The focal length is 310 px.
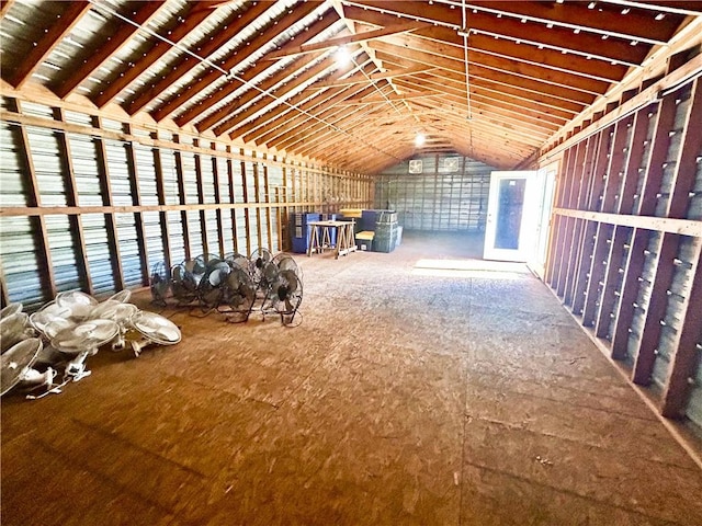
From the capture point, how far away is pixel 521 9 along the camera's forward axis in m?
2.70

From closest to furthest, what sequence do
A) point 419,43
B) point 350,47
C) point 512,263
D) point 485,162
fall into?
1. point 419,43
2. point 350,47
3. point 512,263
4. point 485,162

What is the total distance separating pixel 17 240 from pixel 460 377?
520 centimetres

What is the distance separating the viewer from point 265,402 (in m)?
2.39

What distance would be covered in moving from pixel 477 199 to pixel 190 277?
13.5 meters

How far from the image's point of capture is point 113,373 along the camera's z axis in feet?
9.14

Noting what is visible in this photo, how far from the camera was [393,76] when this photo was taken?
5.04m

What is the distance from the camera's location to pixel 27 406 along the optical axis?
7.63ft

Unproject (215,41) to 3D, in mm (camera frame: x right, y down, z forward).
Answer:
(-1692, -2774, 3887)

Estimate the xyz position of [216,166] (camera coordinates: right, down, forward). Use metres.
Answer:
(-2.75, -1.99, 6.36)

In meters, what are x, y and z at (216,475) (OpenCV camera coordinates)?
(-0.76, 1.20, 1.76)

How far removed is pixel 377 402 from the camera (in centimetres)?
239

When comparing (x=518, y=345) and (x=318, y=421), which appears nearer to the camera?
(x=318, y=421)

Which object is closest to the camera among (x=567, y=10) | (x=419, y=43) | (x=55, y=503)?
(x=55, y=503)

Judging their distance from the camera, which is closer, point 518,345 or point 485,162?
point 518,345

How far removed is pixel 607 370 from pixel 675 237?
1.29 meters

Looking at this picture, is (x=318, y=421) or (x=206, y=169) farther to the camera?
(x=206, y=169)

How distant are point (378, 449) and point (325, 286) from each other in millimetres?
3766

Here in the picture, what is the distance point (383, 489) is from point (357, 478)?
0.16 m

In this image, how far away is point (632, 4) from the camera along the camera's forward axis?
6.93ft

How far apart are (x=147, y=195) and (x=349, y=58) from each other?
4024 millimetres

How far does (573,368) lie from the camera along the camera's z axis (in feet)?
9.48

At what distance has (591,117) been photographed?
4035mm
